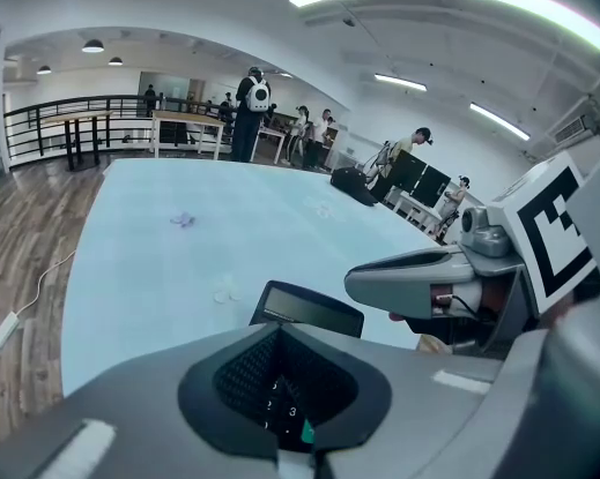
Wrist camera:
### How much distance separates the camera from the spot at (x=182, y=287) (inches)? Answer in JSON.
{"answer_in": 7.0}

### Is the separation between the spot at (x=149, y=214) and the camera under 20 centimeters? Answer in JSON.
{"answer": false}

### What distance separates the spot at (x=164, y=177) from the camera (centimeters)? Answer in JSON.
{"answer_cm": 36.3}

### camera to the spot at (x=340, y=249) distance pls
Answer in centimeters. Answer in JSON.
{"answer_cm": 39.1}

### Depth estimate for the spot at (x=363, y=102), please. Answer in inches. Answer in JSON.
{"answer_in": 173.3}

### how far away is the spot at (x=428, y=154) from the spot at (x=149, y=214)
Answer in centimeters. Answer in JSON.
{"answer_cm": 556.6}

